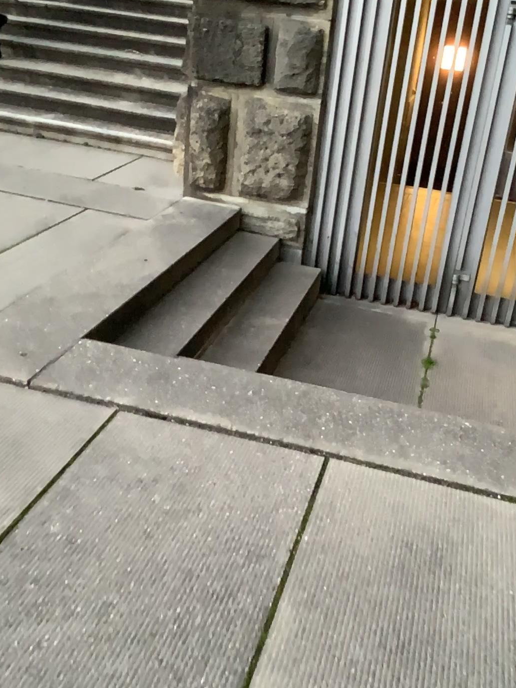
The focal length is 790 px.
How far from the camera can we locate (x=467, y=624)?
2005mm

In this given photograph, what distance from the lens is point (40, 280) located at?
12.2 ft

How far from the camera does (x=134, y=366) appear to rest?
301 cm

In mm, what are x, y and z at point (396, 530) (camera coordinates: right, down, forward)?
(400, 541, 2312)

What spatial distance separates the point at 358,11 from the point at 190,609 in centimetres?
376

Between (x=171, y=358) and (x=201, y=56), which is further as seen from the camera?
(x=201, y=56)

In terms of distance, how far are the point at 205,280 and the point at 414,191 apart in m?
1.52

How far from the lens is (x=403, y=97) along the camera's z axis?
15.4ft

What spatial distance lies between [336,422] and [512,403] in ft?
5.46

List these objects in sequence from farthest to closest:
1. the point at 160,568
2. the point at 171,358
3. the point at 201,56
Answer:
the point at 201,56
the point at 171,358
the point at 160,568

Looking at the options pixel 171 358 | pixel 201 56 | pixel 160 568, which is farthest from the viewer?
pixel 201 56

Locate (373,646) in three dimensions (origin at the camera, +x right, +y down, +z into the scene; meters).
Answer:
(0.28, 0.72, 1.91)

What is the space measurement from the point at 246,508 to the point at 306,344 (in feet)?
7.55

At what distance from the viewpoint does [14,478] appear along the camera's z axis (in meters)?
2.37

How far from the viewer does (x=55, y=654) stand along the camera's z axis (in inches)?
71.1

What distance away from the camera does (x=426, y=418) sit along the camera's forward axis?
9.50 feet

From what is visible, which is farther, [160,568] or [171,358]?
[171,358]

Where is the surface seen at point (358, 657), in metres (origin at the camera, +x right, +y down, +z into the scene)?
(0.23, 0.73, 1.87)

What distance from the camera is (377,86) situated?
470 cm

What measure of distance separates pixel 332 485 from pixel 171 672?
0.87m

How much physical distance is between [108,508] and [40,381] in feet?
2.53

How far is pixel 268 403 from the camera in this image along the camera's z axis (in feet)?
9.40
